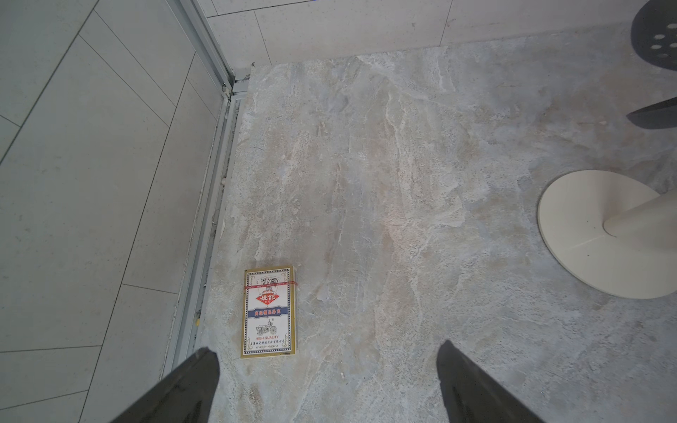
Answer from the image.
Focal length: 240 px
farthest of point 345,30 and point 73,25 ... point 345,30
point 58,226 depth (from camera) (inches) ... 8.1
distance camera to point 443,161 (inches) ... 12.4
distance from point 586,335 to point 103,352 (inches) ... 19.1
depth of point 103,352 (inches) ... 9.6
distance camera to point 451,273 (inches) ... 10.4
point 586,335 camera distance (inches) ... 9.1
